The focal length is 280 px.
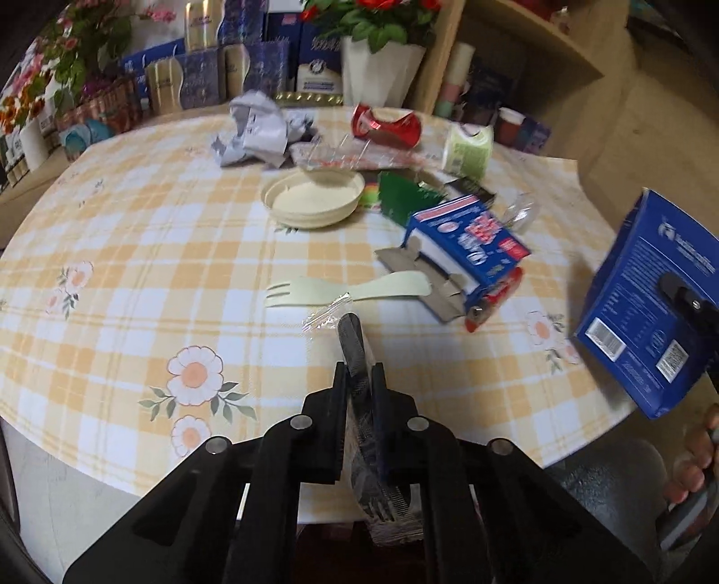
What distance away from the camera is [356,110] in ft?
1.029

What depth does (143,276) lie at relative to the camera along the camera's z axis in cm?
16.9

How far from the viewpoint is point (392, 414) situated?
0.268 ft

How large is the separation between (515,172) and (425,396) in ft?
1.472

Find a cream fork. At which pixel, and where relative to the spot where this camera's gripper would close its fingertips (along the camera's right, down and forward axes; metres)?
[342,292], offset (-0.010, -0.039, 0.060)

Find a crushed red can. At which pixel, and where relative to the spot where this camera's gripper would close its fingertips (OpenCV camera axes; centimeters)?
(387, 126), offset (4.0, -26.8, 19.2)

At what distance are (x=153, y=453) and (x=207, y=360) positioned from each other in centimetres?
6.9

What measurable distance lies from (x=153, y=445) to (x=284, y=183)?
24.5 cm

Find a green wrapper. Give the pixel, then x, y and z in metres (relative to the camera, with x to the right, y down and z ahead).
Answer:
(405, 198), at (0.040, -0.084, 0.219)

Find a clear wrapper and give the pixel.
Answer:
(355, 355)

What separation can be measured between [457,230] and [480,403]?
0.413 feet

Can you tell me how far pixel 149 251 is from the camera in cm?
18.4

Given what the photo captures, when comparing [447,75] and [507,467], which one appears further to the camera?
[447,75]

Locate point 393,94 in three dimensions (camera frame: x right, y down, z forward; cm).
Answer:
(7.3, -41.3, 44.4)

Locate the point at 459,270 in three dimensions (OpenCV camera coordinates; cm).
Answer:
(7.1, -2.0, 18.5)

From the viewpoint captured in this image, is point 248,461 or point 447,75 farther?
point 447,75

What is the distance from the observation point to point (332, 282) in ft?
0.639

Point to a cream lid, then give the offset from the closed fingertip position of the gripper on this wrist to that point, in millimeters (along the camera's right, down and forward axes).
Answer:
[315, 198], offset (-40, -130, 118)

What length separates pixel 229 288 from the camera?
178mm

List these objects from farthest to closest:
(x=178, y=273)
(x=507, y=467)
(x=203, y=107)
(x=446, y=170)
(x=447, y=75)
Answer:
1. (x=203, y=107)
2. (x=447, y=75)
3. (x=446, y=170)
4. (x=178, y=273)
5. (x=507, y=467)

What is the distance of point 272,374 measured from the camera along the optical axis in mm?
150

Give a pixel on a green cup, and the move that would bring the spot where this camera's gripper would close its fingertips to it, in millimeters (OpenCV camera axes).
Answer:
(468, 148), offset (134, -216, 150)

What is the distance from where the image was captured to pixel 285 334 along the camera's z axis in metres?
0.166
